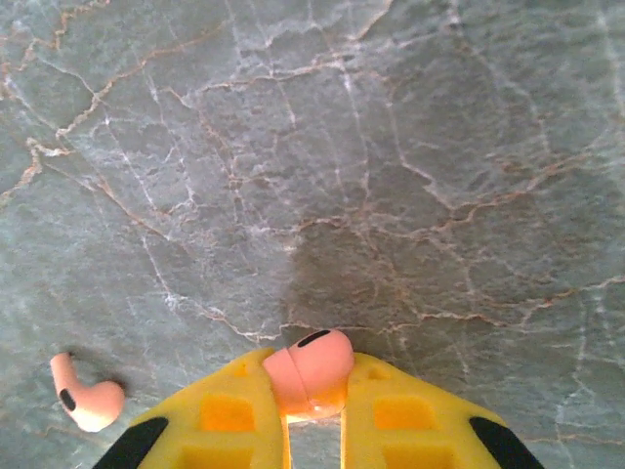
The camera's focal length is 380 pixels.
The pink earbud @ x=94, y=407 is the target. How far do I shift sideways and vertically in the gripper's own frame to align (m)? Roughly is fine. left by 0.07 m / down by 0.04 m
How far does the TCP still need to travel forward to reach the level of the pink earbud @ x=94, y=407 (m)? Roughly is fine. 0.02 m
